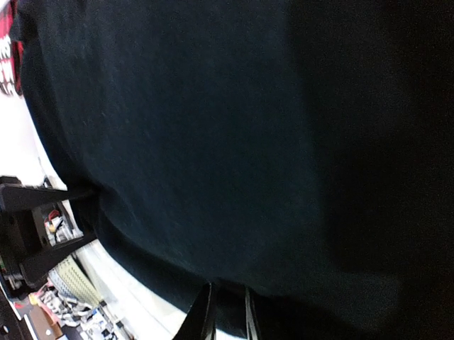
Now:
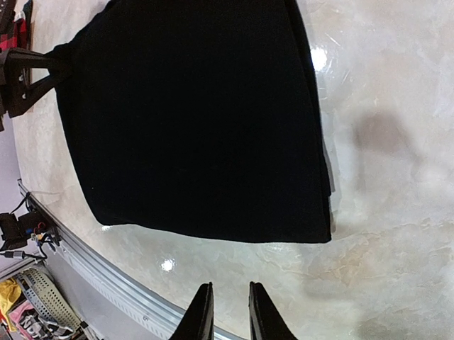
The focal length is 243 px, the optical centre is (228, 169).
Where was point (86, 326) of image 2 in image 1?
[105, 304]
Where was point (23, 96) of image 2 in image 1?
moved
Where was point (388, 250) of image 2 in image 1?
out of view
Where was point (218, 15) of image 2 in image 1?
out of view
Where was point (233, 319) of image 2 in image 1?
out of view
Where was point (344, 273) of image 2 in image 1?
out of view
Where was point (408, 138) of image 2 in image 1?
out of view
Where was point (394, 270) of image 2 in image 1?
out of view
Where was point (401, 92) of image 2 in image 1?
out of view
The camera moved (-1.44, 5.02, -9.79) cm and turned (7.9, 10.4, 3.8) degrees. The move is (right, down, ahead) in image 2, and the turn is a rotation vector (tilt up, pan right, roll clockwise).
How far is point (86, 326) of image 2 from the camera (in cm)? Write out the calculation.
In image 1: (105, 304)
Lens distortion: too large to triangulate
Estimated depth ≈ 65.8 cm
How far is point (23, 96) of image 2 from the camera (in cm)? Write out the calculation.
In image 1: it moved, so can't triangulate
Estimated depth ≈ 19.0 cm
